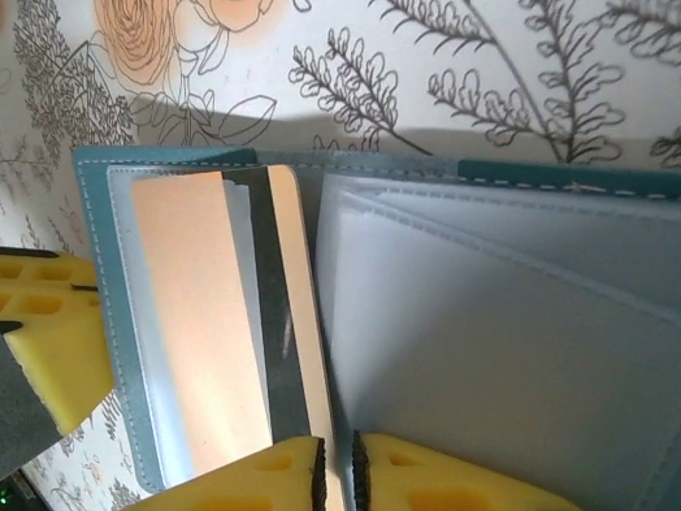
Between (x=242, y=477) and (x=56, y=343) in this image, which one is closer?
(x=242, y=477)

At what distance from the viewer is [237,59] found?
103 mm

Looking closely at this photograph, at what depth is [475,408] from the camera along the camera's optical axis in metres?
0.074

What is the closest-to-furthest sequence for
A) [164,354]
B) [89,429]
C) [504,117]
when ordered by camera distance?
[504,117], [164,354], [89,429]

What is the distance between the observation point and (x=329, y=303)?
8.8 cm

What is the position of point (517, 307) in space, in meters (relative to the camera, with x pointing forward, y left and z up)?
(0.067, -0.023, -0.007)

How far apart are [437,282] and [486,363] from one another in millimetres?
13

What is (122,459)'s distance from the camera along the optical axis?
21.8 cm

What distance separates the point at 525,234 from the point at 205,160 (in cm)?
6.6

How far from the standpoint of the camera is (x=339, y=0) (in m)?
0.083

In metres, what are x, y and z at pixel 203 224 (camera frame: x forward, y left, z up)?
(0.095, 0.026, 0.006)

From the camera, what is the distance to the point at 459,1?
0.229 feet

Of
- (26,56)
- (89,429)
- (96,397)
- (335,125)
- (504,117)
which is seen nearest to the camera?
(504,117)

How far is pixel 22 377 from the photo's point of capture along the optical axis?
0.412 feet

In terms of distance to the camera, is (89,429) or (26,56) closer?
(26,56)

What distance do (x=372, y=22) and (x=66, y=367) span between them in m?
0.114

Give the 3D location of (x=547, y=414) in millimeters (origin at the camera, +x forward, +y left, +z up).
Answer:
(67, -27, -21)

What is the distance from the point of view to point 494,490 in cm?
6.8

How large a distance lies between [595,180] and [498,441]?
38mm

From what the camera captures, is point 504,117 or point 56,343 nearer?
point 504,117

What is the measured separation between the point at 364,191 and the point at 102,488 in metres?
0.249

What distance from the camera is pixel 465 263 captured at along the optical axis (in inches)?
2.79

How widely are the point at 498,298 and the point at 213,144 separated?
7.5 cm
